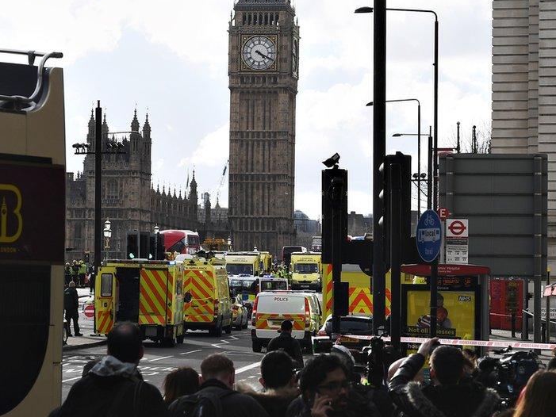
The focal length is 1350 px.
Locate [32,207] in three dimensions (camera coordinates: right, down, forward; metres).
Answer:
(-1.65, -0.01, 9.06)

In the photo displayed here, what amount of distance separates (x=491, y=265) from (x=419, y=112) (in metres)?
23.2

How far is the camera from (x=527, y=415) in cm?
566

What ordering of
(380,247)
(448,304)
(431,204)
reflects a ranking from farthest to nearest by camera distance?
(431,204) → (448,304) → (380,247)

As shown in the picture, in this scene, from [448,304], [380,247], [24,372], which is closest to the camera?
[24,372]

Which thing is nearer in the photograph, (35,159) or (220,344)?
(35,159)

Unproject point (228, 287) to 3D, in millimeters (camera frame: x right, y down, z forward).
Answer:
(-1576, 2489, 42460)

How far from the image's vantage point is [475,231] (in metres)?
23.3

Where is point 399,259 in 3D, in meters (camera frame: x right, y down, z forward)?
(1.21, 0.51, 13.44)

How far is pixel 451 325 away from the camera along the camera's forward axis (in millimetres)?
20854

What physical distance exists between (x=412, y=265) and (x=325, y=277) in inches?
433

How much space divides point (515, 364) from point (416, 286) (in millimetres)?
10145

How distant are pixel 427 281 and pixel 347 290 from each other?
6712 mm

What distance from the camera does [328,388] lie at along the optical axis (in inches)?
255

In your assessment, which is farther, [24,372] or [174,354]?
[174,354]

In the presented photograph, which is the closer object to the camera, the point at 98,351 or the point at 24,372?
the point at 24,372

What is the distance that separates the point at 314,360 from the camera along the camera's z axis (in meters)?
6.63

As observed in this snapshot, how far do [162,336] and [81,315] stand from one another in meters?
19.4

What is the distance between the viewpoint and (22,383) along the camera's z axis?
8867 millimetres

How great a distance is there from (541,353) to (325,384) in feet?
75.2

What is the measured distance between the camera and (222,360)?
7295 millimetres

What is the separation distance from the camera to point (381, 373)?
8072 millimetres

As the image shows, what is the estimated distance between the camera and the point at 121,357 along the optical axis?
6.59 metres
